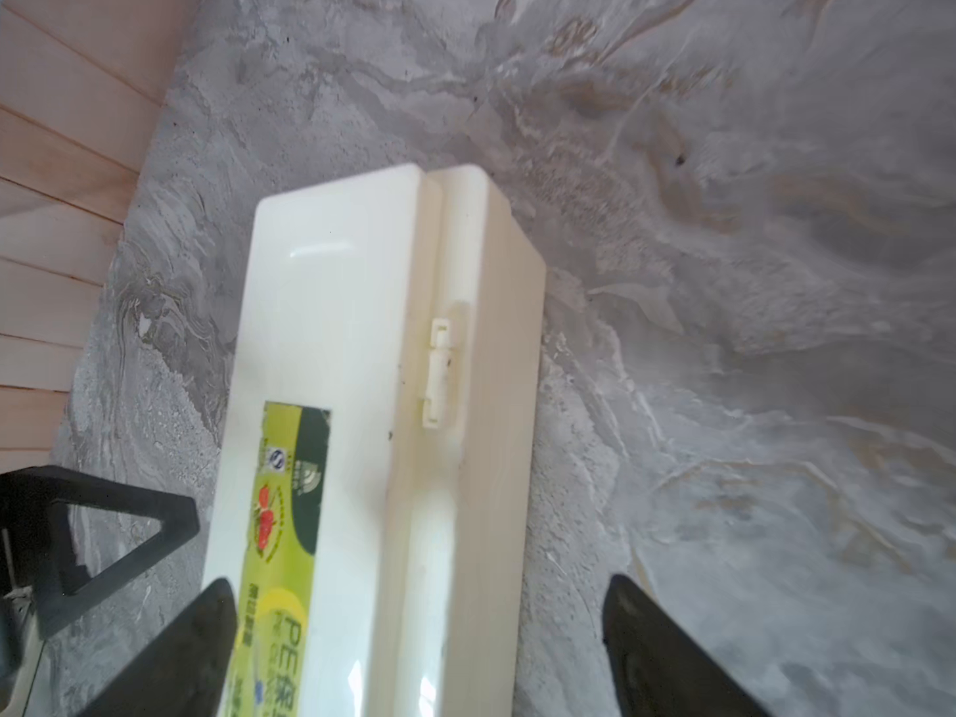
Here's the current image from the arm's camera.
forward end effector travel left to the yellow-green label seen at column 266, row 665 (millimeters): 16
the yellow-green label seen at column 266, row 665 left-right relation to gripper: left
